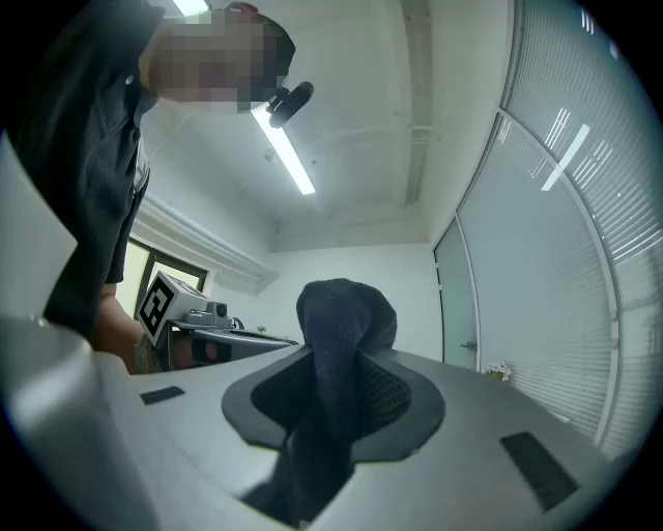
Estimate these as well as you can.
How far does the cloth at [341, 317] lie from the point of view of this shot? Give it in meters. Return JSON.
=> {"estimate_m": 0.10}
Of the two, pixel [358, 179] and pixel [460, 248], which is closest to the camera? Return JSON.
=> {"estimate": "pixel [460, 248]"}
pixel [299, 201] or pixel [359, 285] nearer to camera
Return JSON.
=> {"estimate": "pixel [359, 285]"}
Give me the depth of pixel [438, 295]. Give it in meters. Return JSON.
=> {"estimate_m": 1.97}
